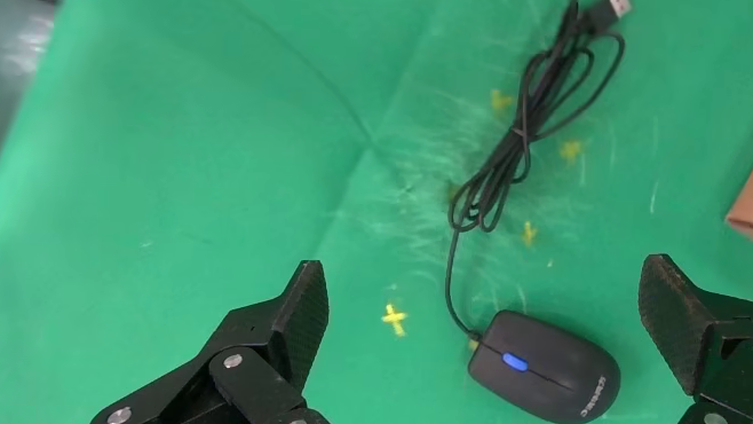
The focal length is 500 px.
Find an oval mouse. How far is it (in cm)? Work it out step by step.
Pixel: (545, 368)
Edge pixels: (469, 331), (612, 403)
Size in pixels = sqrt((612 - 469)^2 + (403 - 331)^2) = 160 px
Actual size ≈ 10.4 cm
Distance from the camera = focal length * actual size / size in pixels = 500 * 10.4 / 160 = 32.5 cm
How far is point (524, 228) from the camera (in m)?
0.313
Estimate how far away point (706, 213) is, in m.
0.343
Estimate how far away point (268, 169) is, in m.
0.267
